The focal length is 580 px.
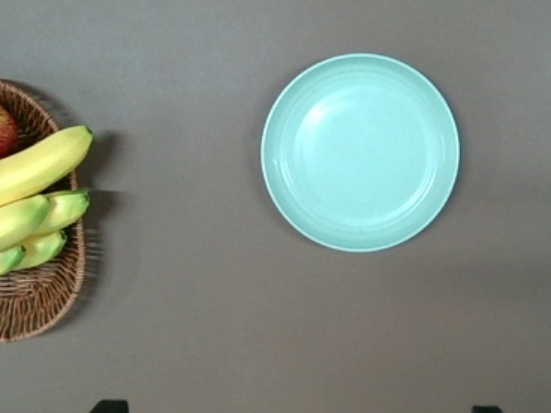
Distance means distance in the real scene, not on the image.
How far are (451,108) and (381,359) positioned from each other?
284 millimetres

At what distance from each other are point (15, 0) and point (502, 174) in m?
0.530

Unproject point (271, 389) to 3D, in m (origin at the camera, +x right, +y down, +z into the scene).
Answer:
(-0.003, 0.208, 0.658)

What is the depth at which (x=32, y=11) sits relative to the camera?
62.0 cm

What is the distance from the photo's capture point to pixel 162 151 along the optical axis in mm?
628

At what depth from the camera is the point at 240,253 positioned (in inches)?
25.03

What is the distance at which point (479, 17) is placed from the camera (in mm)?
565

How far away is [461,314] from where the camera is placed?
0.616 meters

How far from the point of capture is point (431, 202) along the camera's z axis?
1.905 feet

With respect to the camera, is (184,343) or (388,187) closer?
(388,187)

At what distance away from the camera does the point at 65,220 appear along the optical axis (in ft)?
1.942

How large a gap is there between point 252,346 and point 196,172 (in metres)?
0.202

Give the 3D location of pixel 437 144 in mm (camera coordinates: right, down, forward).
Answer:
(165, -63, 578)

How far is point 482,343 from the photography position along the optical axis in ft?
2.028

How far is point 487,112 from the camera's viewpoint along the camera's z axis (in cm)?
57.9

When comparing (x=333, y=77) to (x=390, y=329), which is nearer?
(x=333, y=77)

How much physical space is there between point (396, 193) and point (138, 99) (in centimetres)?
28.5

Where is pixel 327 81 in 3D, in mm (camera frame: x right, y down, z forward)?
(53, -126, 586)

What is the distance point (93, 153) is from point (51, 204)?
0.080 meters

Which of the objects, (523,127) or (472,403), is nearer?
(523,127)

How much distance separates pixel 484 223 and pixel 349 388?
0.780ft
